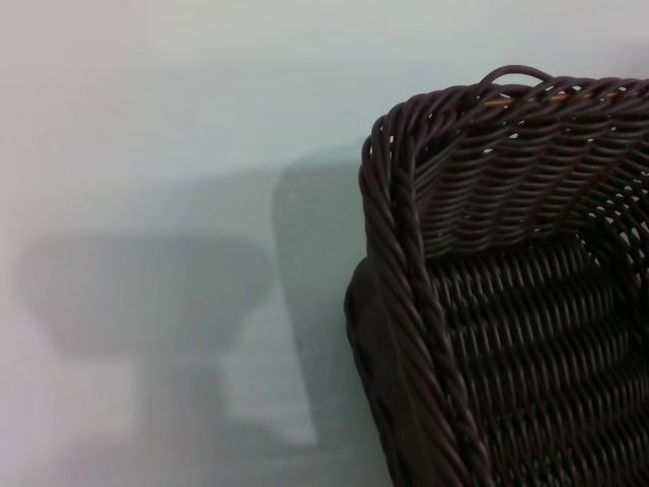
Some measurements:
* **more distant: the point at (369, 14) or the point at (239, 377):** the point at (369, 14)
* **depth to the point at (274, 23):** 40.8 cm
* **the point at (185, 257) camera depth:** 33.9 cm
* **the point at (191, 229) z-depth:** 34.5 cm
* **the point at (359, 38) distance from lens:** 42.0 cm
